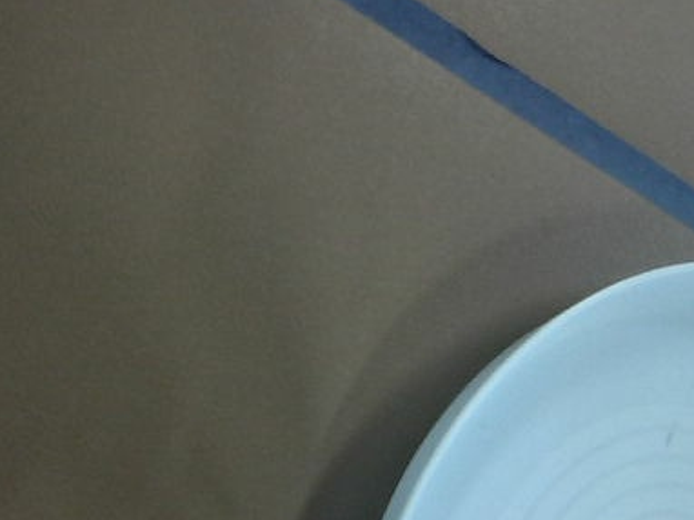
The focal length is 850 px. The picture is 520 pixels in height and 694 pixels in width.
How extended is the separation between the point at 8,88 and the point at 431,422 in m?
0.110

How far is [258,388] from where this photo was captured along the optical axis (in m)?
0.170

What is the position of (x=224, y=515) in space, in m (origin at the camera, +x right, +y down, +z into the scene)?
(-0.024, 0.051, 0.166)

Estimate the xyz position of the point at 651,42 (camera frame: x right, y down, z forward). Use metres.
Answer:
(0.075, -0.054, 0.215)

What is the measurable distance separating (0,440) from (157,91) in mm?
71

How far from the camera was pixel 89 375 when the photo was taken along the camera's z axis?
0.511ft

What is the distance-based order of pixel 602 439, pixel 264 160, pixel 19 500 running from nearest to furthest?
pixel 19 500
pixel 264 160
pixel 602 439

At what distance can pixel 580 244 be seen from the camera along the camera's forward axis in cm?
20.4

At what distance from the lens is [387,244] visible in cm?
18.3

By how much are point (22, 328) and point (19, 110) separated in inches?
1.55

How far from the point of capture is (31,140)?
0.497 feet

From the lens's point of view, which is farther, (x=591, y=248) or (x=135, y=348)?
(x=591, y=248)

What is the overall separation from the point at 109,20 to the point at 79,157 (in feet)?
0.087

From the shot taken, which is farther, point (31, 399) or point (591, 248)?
point (591, 248)

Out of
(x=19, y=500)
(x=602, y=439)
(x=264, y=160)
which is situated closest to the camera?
(x=19, y=500)

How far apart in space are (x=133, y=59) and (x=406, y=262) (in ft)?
0.231

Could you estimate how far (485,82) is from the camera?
0.635 ft

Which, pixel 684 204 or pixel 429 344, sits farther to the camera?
pixel 684 204

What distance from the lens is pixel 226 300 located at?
6.58 inches

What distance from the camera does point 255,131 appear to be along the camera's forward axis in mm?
170

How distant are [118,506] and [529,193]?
0.371 ft

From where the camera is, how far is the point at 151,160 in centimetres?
16.1

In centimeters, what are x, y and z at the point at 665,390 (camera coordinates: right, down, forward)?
(7.7, 3.2, 20.9)
